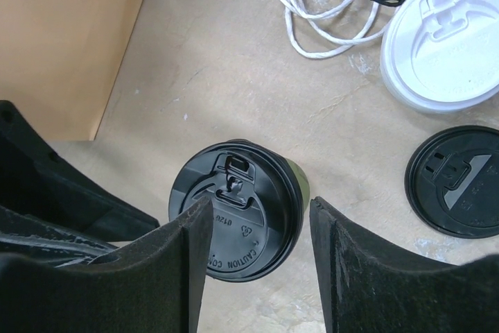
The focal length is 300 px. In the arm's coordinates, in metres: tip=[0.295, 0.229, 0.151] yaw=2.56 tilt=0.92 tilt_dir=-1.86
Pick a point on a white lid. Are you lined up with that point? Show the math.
White lid: at (457, 41)
Going straight down, the gripper lands at: (274, 197)
Gap right in the image ~ 0.105 m
Gap up in the image ~ 0.101 m
Image right, in the arm's axes = (cos(yaw), sin(yaw)) = (cos(2.56), sin(2.56)) = (-0.836, 0.549)
Image up, in the arm's axes = (-sin(yaw), cos(yaw)) = (-0.549, -0.836)
Move = gap right * image right + gap up * image up = 0.105 * (-0.836, 0.549) + 0.101 * (-0.549, -0.836) = (-0.143, -0.027) m
New position = tip + move = (0.295, 0.229) + (-0.143, -0.027) = (0.152, 0.202) m
Length of the move = sqrt((-0.143)**2 + (-0.027)**2) = 0.146 m
Lined up (within 0.02 m)? 0.146 >= 0.02, so no
